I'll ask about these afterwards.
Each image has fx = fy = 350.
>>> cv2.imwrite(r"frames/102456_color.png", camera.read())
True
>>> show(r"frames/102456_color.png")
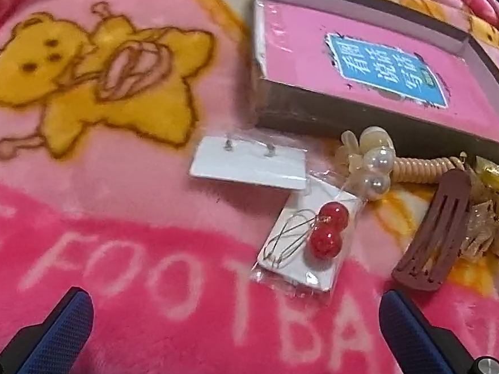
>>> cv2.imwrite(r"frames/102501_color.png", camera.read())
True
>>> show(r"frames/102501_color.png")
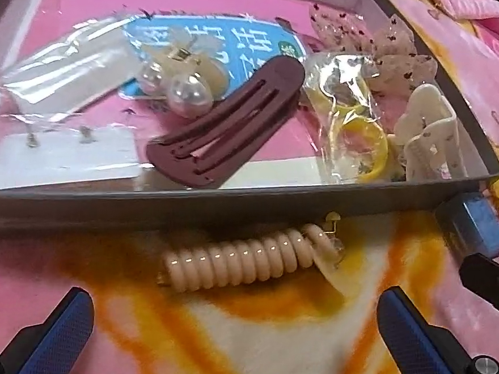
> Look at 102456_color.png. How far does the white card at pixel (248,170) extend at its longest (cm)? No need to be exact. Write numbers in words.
Seven centimetres
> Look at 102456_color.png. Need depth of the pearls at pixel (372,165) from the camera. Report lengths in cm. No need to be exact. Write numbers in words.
Nineteen centimetres
